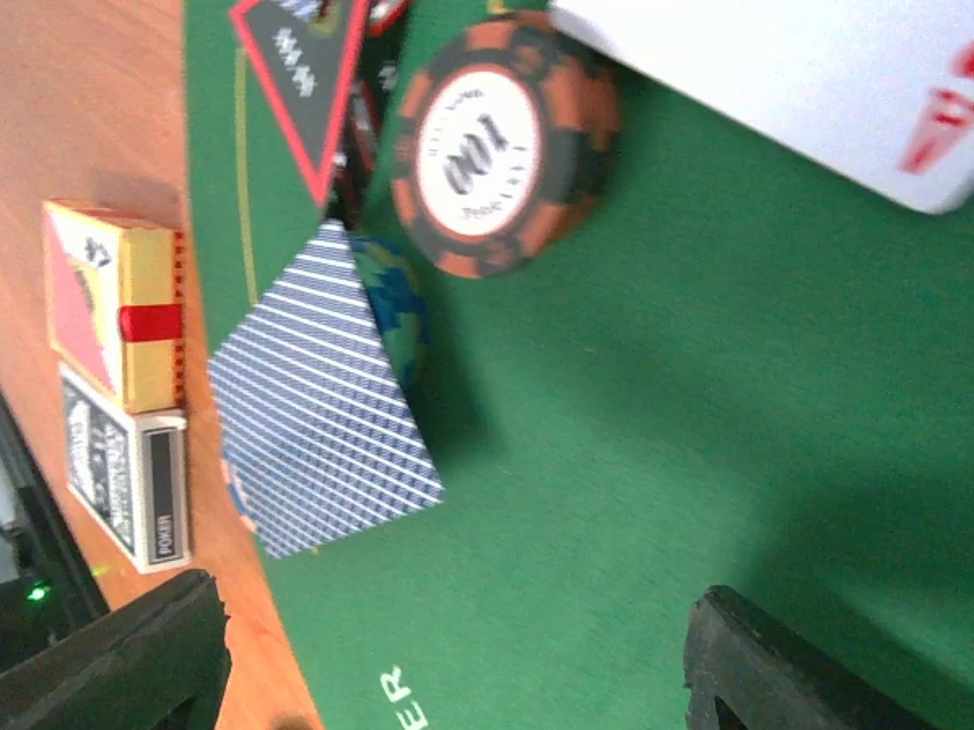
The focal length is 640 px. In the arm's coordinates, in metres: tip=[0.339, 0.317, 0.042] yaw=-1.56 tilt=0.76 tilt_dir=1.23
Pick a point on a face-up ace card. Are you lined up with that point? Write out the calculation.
Face-up ace card: at (860, 85)
Going straight down, the gripper lands at: (575, 547)
Gap right in the image: about 0.038 m
Gap up in the image: about 0.074 m
Image right, in the arm's axes = (cos(yaw), sin(yaw)) = (cos(-1.56), sin(-1.56)) = (0.011, -1.000)
Image up, in the arm's axes = (-sin(yaw), cos(yaw)) = (1.000, 0.011)
Move = gap right * image right + gap up * image up = 0.038 * (0.011, -1.000) + 0.074 * (1.000, 0.011) = (0.074, -0.037) m
Goal = tip + move = (0.339, 0.317) + (0.074, -0.037) = (0.413, 0.280) m
Distance to move = sqrt(0.074^2 + (-0.037)^2) = 0.083 m
Lined up (within 0.02 m)? 0.083 >= 0.02, so no
